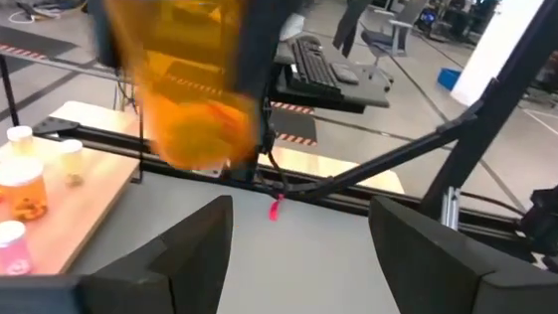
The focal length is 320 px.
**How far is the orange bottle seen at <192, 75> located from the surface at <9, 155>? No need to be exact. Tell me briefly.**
About 47 centimetres.

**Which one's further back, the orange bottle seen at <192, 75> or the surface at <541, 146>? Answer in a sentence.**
The surface at <541, 146> is the farther one.

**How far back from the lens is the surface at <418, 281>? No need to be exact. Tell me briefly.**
Roughly 8 centimetres from the viewpoint.

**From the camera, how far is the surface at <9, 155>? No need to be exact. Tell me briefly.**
42 centimetres from the camera.

